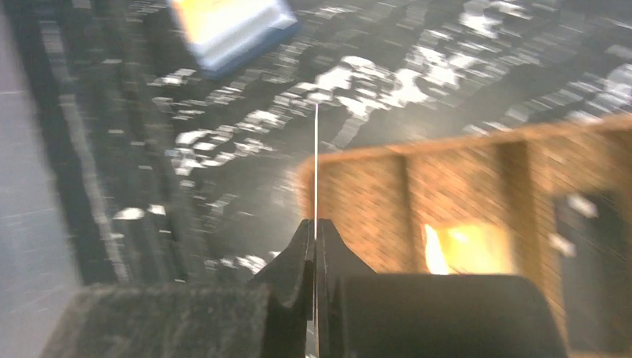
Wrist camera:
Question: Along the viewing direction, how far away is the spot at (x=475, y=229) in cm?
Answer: 29.0 centimeters

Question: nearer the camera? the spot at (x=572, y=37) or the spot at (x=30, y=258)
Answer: The spot at (x=572, y=37)

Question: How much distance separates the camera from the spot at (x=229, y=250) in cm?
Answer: 34.2 centimeters

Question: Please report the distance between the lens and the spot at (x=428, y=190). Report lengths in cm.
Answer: 30.0 centimeters

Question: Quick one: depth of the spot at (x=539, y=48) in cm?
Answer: 28.5 centimeters

